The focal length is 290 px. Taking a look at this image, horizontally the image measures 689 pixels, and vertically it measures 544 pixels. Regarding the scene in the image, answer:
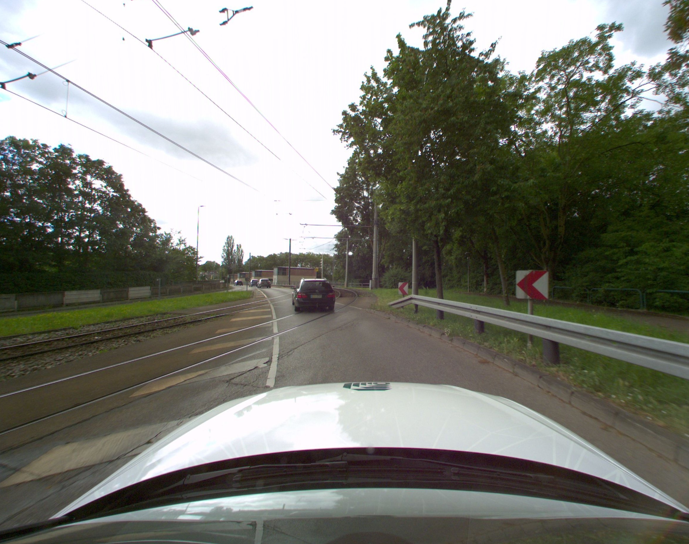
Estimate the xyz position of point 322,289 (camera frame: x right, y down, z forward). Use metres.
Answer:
(-0.86, 0.71, 12.01)

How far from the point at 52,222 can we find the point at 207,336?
60.5ft

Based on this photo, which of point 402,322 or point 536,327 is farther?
point 402,322

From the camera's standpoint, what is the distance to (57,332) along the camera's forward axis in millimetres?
9122

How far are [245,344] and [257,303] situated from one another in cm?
1072

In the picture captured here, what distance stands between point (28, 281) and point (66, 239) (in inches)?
149

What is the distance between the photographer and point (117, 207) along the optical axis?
70.3 ft

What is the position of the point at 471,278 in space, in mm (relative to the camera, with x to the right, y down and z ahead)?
(13330, 674, 28827)

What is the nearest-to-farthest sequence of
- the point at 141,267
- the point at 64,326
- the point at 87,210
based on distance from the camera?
the point at 64,326 → the point at 87,210 → the point at 141,267

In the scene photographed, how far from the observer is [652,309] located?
10.3m

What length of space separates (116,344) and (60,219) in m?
21.2

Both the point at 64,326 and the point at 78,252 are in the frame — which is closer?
the point at 64,326

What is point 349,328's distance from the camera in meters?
8.34

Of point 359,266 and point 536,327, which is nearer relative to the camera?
point 536,327

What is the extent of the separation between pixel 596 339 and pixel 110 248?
1053 inches

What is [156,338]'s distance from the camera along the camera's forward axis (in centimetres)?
762

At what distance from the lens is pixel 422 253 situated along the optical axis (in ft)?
125

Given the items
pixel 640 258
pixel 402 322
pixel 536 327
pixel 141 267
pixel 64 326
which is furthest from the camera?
pixel 141 267

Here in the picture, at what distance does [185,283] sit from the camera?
29.4m

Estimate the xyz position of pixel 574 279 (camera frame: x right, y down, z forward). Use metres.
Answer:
(12.83, 0.42, 15.08)

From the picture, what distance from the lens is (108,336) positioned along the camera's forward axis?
803cm

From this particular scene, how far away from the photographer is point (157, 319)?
11527mm

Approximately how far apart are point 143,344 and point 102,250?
20317mm
